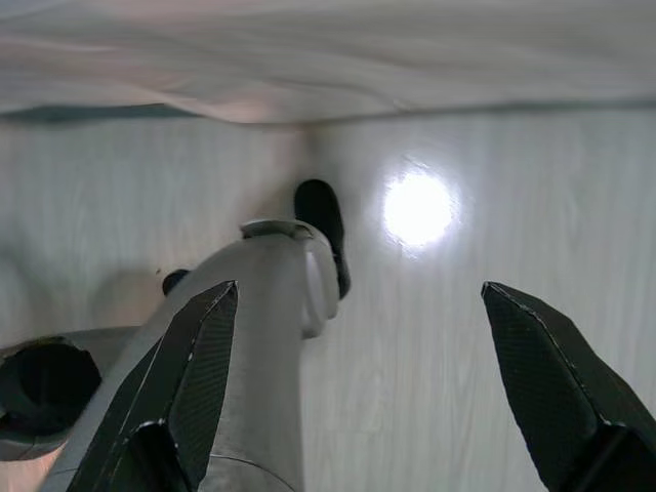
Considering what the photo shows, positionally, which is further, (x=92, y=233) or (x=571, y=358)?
(x=92, y=233)

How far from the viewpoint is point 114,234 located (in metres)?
0.643

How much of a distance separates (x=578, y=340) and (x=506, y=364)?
2.2 centimetres

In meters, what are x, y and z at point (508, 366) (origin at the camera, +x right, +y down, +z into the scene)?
(0.043, 0.031, 0.100)

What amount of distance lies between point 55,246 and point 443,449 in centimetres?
69.3

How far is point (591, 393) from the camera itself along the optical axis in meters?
0.072

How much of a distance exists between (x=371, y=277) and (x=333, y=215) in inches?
4.33

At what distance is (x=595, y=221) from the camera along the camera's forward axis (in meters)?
0.595

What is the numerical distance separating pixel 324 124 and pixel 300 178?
0.085 metres

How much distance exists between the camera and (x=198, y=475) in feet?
0.270

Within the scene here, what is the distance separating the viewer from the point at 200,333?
0.086 metres

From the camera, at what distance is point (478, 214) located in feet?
1.973

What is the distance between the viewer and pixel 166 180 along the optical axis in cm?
62.8

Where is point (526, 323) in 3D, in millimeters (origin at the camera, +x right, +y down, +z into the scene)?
(44, 19, 92)

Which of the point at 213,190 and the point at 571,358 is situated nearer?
the point at 571,358

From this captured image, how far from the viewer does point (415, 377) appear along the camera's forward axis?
2.088 ft

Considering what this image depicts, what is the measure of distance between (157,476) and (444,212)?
572 millimetres

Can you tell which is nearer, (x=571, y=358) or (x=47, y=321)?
(x=571, y=358)

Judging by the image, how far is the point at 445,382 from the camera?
635 millimetres

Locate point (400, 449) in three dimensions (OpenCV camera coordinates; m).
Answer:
(0.112, 0.335, 0.650)

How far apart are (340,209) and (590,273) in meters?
0.377
